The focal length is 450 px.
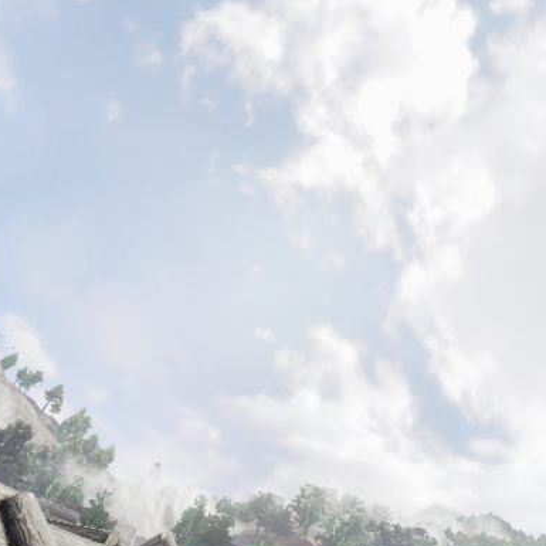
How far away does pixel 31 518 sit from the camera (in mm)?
7999

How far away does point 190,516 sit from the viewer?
2532 inches

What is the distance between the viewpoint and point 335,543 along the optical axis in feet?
148

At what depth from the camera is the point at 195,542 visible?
44167 millimetres

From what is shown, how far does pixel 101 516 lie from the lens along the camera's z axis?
114 feet

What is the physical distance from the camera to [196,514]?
6503 cm

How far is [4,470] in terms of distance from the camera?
254 ft
